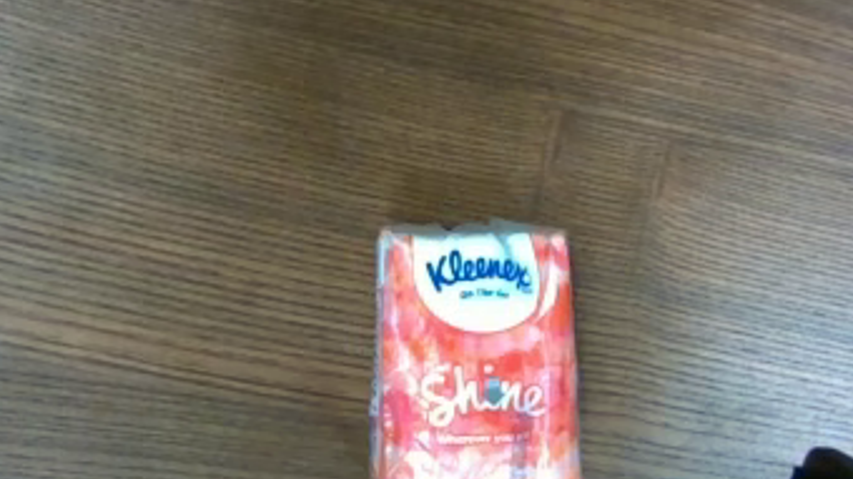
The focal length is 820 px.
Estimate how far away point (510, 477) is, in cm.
20.8
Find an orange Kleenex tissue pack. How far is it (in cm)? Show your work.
Location: (475, 382)
Edge pixels: (377, 375), (575, 370)
Size in the image = √((575 - 377)² + (375 - 370)²) = 198 px
Physical size ≈ 5.1 cm
Depth = focal length × physical size / size in the image = 820 × 5.1 / 198 = 21.1 cm
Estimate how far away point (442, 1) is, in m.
0.24
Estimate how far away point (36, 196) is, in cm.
21.7
